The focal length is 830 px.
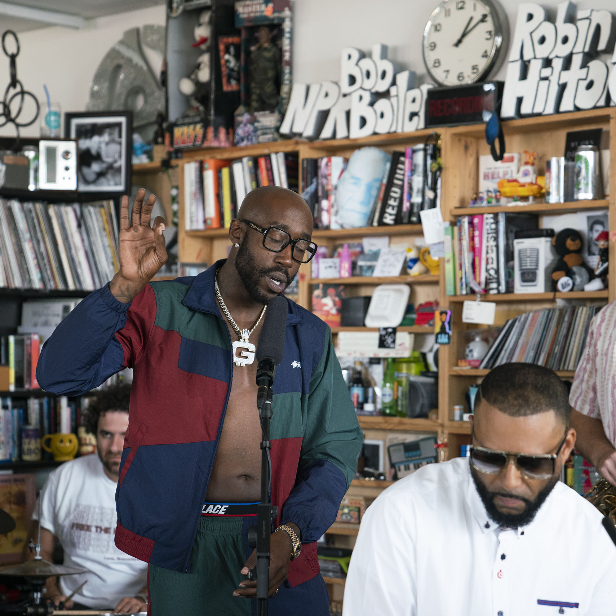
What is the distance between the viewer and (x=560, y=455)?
5.37ft

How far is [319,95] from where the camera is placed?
157 inches

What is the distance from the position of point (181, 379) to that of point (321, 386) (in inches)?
14.0

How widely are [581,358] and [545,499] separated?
111cm

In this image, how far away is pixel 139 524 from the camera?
5.99ft

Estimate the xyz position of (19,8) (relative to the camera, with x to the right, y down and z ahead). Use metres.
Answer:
(-1.60, -1.66, 4.63)

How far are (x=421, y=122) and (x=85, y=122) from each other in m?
1.71

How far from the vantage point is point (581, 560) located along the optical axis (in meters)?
1.70

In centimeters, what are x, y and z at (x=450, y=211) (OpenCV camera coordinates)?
(62, -42, 364)

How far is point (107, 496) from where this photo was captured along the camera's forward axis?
10.8 feet

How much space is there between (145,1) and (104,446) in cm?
268

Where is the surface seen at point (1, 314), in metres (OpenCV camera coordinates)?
(-1.46, 0.03, 3.97)

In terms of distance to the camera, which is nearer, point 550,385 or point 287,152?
point 550,385

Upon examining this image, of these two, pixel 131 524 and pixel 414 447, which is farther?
pixel 414 447

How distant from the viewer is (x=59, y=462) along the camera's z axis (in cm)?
384

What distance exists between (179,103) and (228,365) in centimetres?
288

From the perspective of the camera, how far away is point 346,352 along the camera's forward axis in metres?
3.98

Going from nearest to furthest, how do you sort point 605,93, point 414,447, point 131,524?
point 131,524 < point 605,93 < point 414,447

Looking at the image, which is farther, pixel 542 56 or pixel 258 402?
pixel 542 56

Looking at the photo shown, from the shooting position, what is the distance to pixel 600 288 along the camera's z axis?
3328 mm

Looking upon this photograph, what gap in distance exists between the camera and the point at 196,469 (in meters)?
1.83

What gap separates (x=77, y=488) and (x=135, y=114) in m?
2.35

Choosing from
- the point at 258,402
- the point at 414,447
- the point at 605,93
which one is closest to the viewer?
the point at 258,402
